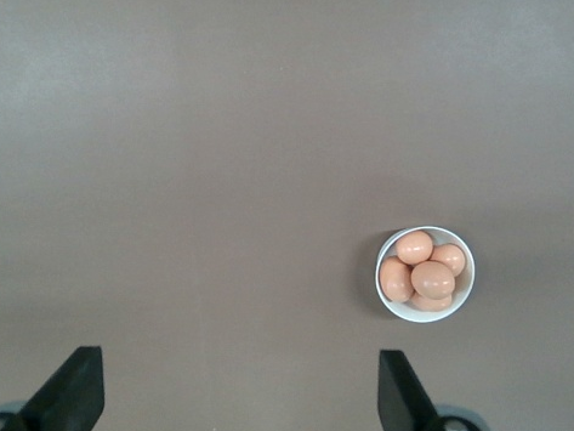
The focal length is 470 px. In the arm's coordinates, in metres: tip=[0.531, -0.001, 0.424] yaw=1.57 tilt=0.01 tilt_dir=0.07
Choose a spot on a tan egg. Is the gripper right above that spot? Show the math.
Tan egg: pixel (392, 272)
Where the gripper would land: (264, 195)
Error right in the image ≈ 0.153 m
Error up in the image ≈ -0.089 m
Image right, in the arm's axes = (cos(yaw), sin(yaw)) = (cos(1.57), sin(1.57)) = (0.001, 1.000)
Image up, in the arm's axes = (-sin(yaw), cos(yaw)) = (-1.000, 0.001)
Move = error right × image right + error up × image up = 0.153 × (0.001, 1.000) + (-0.089) × (-1.000, 0.001) = (0.089, 0.153) m
Goal = tip + move = (0.531, -0.001) + (0.089, 0.153) = (0.620, 0.152) m
Distance to move = √(0.089² + 0.153²) = 0.177 m
Lined up (within 0.02 m)? 0.177 ≥ 0.02, so no
